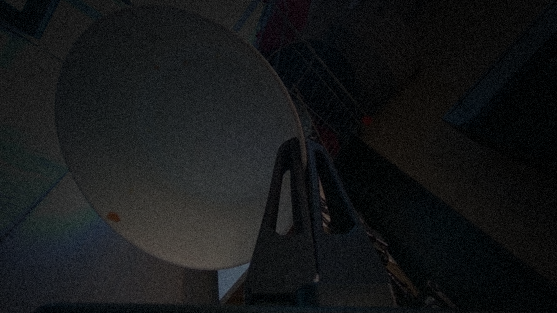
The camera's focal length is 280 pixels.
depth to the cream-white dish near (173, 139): 16.2 cm
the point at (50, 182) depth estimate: 59.3 cm
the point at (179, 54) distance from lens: 13.7 cm
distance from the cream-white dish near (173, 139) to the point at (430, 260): 82.6 cm
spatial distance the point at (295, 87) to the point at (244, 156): 89.2 cm
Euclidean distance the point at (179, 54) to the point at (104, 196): 8.0 cm
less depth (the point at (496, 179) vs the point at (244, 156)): The point at (244, 156)
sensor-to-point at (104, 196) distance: 13.9 cm
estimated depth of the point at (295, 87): 100.9 cm
